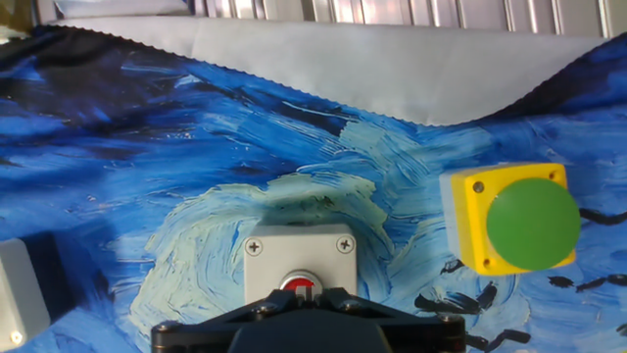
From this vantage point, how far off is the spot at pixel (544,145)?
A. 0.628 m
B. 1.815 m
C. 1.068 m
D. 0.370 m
D.

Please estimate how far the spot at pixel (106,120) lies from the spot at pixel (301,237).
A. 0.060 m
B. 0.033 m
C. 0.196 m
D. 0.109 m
C.

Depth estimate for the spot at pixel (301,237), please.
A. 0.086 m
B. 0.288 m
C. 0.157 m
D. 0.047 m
B.

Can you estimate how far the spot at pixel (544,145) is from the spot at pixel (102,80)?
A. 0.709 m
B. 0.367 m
B.

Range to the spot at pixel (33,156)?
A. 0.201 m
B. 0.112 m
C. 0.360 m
C.

